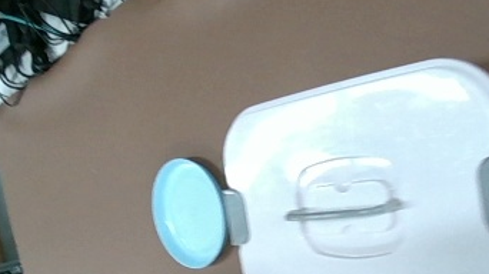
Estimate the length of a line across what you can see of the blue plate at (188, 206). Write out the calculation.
Real size ≈ 18.1 cm
Edge pixels: (181, 159), (196, 267)
Size in the image = √((196 - 181)² + (267 - 159)²) = 109 px
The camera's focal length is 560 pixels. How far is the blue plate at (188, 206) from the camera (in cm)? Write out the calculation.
Distance from the camera = focal length × real size / size in the image = 560 × 18.1 / 109 = 93.0 cm
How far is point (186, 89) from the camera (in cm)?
89.7
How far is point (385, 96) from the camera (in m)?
0.486
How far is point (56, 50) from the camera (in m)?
1.154
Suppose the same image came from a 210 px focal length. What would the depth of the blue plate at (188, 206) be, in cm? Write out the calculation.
Distance from the camera = focal length × real size / size in the image = 210 × 18.1 / 109 = 34.9 cm
